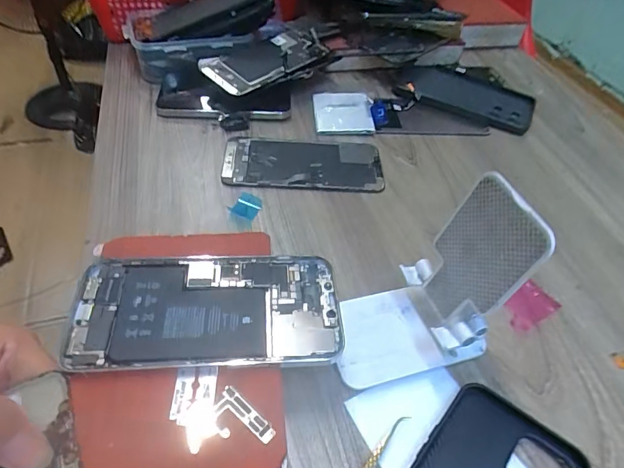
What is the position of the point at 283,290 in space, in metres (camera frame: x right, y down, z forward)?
(-0.019, 0.036, 0.281)

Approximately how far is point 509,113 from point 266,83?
287mm

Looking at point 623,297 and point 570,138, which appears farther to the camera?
point 570,138

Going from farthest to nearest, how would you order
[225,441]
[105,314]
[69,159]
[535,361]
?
[69,159]
[535,361]
[105,314]
[225,441]

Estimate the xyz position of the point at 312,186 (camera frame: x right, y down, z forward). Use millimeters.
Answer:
(0, -44, 412)

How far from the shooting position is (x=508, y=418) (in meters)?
0.274

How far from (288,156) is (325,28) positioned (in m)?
0.199

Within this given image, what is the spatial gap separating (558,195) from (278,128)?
11.51 inches

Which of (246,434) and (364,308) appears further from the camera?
(364,308)

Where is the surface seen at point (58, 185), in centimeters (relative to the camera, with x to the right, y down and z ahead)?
(-82.6, -15.8, 142.7)

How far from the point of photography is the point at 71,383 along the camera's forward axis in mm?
235

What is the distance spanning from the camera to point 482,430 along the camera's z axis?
0.883 ft

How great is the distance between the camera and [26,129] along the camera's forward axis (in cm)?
160.7

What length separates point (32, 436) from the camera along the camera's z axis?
0.205m

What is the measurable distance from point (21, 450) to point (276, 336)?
132 millimetres

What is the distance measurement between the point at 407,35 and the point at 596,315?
40.3cm

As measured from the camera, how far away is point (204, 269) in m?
0.286

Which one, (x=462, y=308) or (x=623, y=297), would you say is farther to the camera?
(x=623, y=297)

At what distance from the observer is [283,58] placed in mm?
477

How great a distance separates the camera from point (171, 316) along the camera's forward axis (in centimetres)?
26.3

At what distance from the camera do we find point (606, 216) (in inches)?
16.66

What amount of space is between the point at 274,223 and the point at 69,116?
150.9 centimetres

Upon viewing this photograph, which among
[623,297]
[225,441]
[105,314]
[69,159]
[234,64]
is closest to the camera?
[225,441]
